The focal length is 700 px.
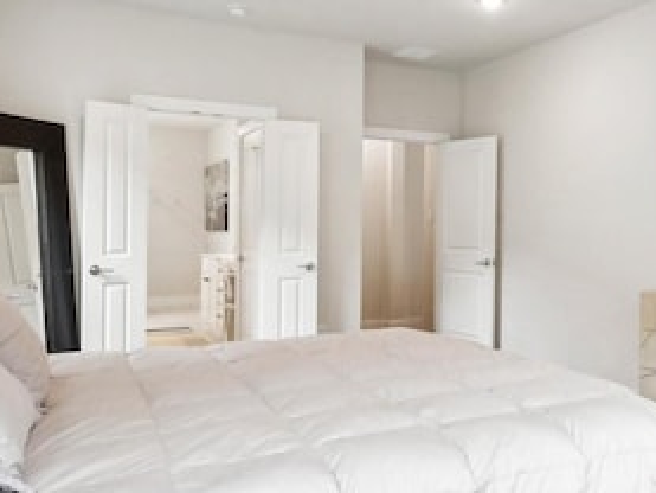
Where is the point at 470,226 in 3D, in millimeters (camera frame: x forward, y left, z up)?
(5992, -1237, 176)

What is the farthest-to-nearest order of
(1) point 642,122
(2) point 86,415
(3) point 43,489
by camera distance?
(1) point 642,122
(2) point 86,415
(3) point 43,489

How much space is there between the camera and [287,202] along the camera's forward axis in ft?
17.6

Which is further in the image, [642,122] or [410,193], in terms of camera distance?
[410,193]

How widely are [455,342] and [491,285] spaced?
2906 mm

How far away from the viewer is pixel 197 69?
5284mm

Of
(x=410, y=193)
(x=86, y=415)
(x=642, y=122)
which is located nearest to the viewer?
(x=86, y=415)

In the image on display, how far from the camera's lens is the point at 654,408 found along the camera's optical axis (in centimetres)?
188

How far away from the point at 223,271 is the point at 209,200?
2.06m

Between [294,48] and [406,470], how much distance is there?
4397mm

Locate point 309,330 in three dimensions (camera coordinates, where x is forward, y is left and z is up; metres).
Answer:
(5.42, 0.10, -0.62)

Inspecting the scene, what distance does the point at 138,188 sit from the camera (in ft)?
16.7

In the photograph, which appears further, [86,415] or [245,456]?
[86,415]

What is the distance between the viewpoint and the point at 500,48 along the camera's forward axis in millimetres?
5473

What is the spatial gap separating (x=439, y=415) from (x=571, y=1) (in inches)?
132

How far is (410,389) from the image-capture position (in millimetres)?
2184

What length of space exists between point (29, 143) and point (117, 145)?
0.48m

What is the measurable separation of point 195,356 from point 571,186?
316cm

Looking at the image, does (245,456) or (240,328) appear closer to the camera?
(245,456)

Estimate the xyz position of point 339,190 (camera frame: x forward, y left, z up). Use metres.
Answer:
(5.67, -0.12, 0.44)

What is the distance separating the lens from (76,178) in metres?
5.06

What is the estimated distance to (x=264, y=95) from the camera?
5421 millimetres

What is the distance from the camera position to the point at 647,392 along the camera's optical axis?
12.1ft
